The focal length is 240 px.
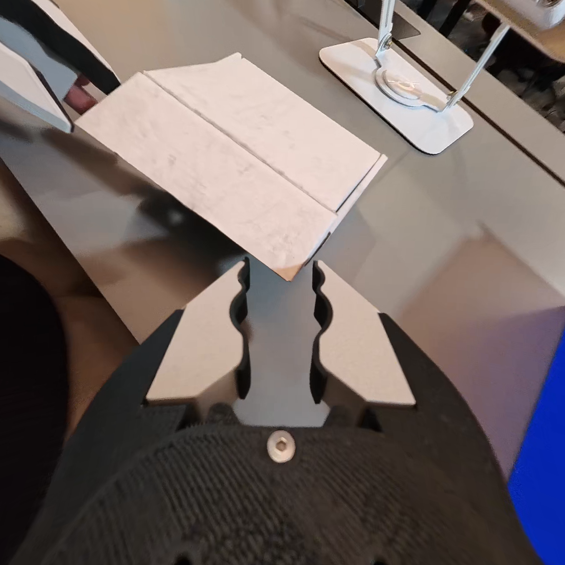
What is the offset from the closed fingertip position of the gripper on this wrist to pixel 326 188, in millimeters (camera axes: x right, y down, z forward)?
(29, -48, 4)

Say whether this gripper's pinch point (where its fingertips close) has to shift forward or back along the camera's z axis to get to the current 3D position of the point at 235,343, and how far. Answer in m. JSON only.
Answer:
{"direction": "back", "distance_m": 0.074}

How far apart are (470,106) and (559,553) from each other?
0.548 metres

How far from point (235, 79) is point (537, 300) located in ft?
1.205

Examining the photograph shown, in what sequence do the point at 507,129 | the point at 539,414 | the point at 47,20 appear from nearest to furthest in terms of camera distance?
the point at 47,20, the point at 539,414, the point at 507,129

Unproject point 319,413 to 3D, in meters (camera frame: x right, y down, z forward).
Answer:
(0.025, 0.089, 0.161)

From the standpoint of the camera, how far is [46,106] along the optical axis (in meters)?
0.116

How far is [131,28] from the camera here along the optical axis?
0.866 feet

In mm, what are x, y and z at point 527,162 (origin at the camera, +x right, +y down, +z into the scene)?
(386, -189, 373)

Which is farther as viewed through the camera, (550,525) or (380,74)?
(380,74)

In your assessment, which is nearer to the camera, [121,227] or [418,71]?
[121,227]

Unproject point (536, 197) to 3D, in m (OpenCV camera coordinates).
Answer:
(0.364, -0.122, 0.340)

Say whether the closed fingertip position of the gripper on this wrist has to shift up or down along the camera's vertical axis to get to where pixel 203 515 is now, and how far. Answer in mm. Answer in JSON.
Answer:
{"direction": "down", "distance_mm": 55}

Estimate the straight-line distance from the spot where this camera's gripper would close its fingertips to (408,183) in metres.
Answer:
0.222

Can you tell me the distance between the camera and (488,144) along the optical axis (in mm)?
364

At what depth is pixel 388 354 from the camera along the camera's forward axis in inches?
2.95

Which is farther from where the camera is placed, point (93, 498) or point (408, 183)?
point (408, 183)

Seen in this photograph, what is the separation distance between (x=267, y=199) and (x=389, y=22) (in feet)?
1.340

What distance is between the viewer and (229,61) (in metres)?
0.192

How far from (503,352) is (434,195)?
18.3 centimetres

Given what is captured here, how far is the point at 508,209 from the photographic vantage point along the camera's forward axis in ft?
1.023

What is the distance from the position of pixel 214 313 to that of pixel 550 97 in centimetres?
430.3

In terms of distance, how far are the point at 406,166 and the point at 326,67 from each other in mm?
191

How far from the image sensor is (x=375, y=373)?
0.070m

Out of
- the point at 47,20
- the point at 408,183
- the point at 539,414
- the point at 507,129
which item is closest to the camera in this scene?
the point at 47,20

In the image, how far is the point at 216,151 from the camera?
14.3 cm

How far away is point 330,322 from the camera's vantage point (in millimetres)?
88
